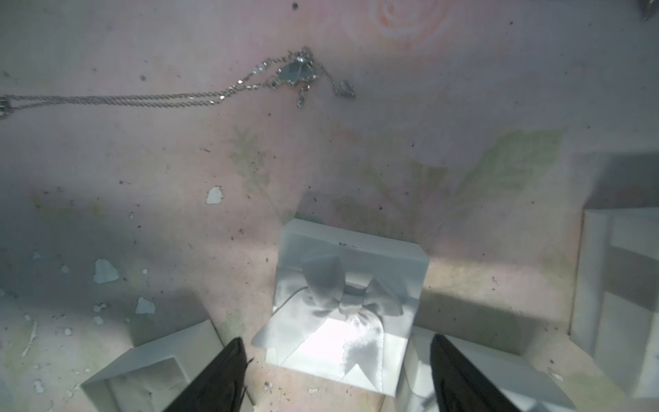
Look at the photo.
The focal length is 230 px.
Which horizontal direction in the frame should the gripper slide to get away from the white box at <147, 376>? Format: JSON

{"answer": "right"}

Which is it in the photo: is the white box at <147, 376> to the left or to the right of the bow at <326, 295>? Format: JSON

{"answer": "left"}

On the screen, which way vertically is the bow at <326, 295> from the white box at <147, 376>? Up or down? Format: JSON

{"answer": "up"}

Would the fingertips end up short of the white box at <147, 376> if the gripper moved forward exactly 50 mm? Format: JSON

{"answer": false}

